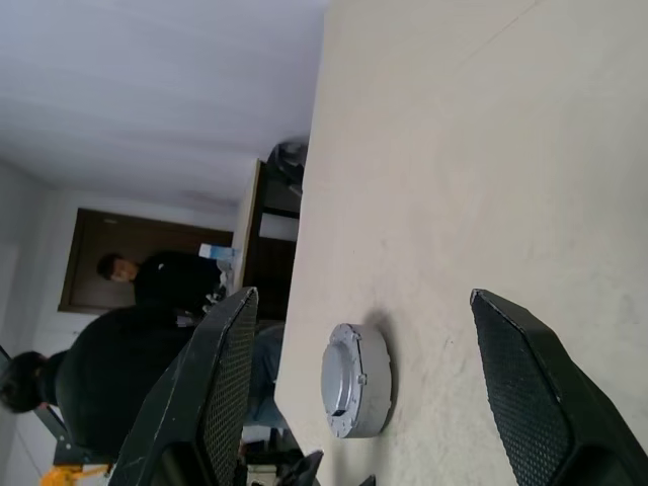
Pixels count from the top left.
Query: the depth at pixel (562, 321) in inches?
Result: Roughly 6.9 inches.
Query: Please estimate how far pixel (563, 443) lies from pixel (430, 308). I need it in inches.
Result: They're about 8.4 inches apart.
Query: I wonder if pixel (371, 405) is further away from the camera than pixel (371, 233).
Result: No.
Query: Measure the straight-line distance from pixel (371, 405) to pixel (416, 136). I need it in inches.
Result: 8.6 inches or so.
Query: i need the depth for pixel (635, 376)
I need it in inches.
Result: Roughly 5.6 inches.
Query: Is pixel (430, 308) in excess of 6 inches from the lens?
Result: Yes.
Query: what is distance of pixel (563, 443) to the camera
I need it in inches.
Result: Close to 2.5 inches.
